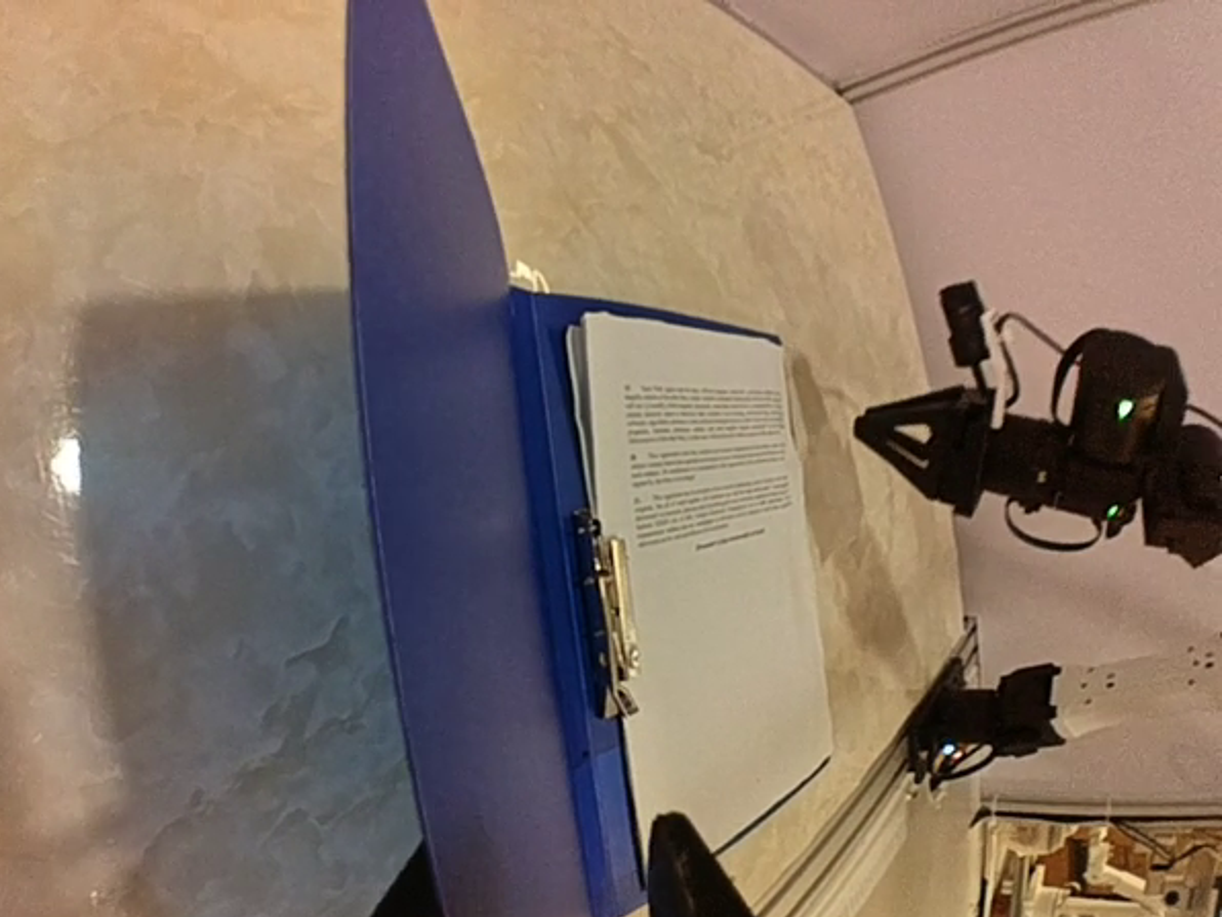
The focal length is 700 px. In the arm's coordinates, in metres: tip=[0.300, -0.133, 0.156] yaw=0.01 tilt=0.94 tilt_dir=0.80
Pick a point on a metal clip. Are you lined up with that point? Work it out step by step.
Metal clip: pixel (614, 641)
Going straight down, the gripper lands at: (230, 700)
Error right in the image: about 0.172 m
Error up in the image: about 0.018 m
Image right, in the arm's axes = (cos(yaw), sin(yaw)) = (cos(0.01), sin(0.01)) = (1.000, 0.010)
Image up, in the arm's axes = (-sin(yaw), cos(yaw)) = (-0.010, 1.000)
Move = error right * image right + error up * image up = 0.172 * (1.000, 0.010) + 0.018 * (-0.010, 1.000) = (0.172, 0.020) m
New position = tip + move = (0.300, -0.133) + (0.172, 0.020) = (0.472, -0.113) m
Length of the move = sqrt(0.172^2 + 0.020^2) = 0.173 m
Lined up (within 0.02 m)? 0.173 >= 0.02, so no
